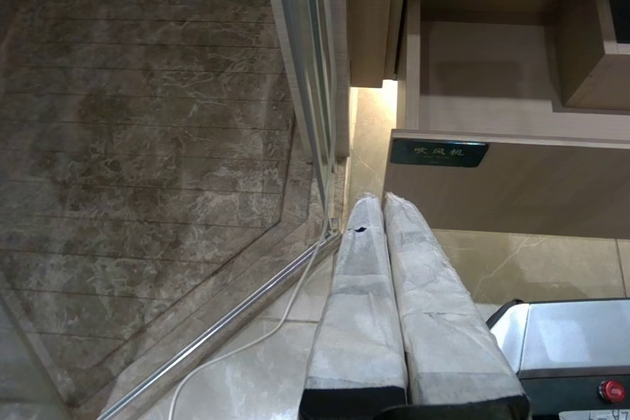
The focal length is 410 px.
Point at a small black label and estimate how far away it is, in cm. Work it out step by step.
Location: (411, 152)
Edge pixels: (391, 150), (484, 155)
Apparent size = sqrt((484 - 391)^2 + (155 - 150)^2) = 93 px
Physical size: about 8.9 cm
Depth = focal length * physical size / apparent size = 410 * 8.9 / 93 = 39.2 cm
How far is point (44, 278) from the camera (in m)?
0.693
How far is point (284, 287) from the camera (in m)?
0.703
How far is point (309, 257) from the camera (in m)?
0.711
